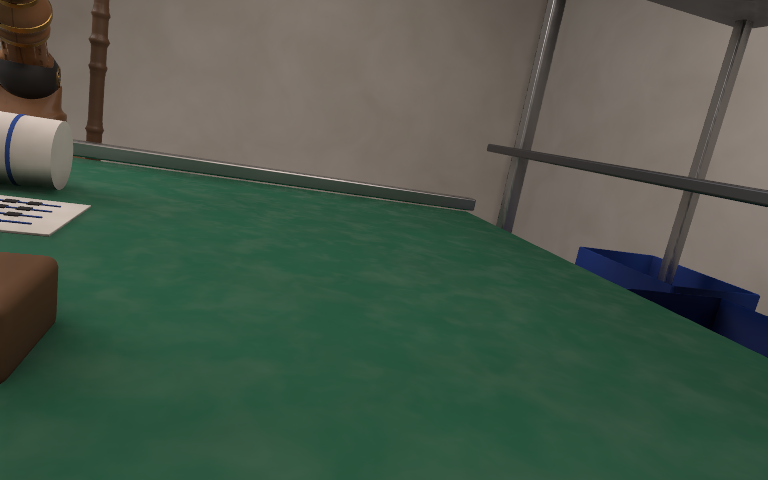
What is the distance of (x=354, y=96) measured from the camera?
10.232ft

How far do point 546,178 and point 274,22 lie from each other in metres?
1.837

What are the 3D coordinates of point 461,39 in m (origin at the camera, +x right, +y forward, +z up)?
(0.488, 3.203, 1.262)

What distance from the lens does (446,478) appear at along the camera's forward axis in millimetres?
250

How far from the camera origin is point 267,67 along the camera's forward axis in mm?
2948

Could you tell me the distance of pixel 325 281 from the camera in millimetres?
516

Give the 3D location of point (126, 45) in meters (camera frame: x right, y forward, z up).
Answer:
(-1.385, 2.736, 1.046)

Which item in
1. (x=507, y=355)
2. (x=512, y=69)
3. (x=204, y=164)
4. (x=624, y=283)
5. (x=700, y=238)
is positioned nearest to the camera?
(x=507, y=355)

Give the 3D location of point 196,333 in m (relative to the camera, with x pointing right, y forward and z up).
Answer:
(-0.130, 0.353, -0.065)

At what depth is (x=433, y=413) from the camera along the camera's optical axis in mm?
306

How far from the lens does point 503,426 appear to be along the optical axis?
1.003 feet

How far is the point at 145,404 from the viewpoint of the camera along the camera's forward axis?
0.265 metres

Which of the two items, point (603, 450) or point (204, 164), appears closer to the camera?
point (603, 450)

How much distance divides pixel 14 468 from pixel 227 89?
9.757 feet

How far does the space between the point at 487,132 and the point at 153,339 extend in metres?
3.282

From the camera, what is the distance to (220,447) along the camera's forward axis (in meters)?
0.242

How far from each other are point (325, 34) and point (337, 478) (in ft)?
10.056

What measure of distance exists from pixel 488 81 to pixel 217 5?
5.577 feet

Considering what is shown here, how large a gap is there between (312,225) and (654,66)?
2.244 meters

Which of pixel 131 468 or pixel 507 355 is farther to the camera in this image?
pixel 507 355

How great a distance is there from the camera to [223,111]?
294.6 cm

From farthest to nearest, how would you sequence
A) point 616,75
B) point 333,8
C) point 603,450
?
point 333,8 → point 616,75 → point 603,450

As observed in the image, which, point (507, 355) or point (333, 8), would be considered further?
point (333, 8)
